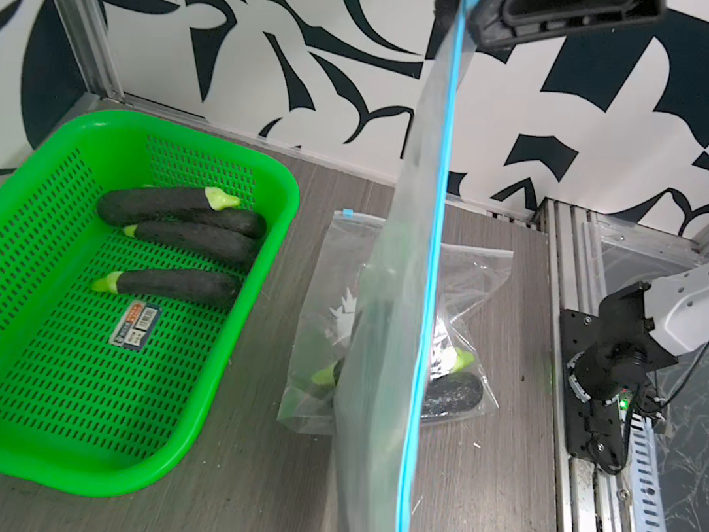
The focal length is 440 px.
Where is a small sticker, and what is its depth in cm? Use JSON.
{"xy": [134, 327], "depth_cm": 47.3}
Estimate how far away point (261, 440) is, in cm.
45.5
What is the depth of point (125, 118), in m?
0.50
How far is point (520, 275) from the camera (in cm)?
64.5
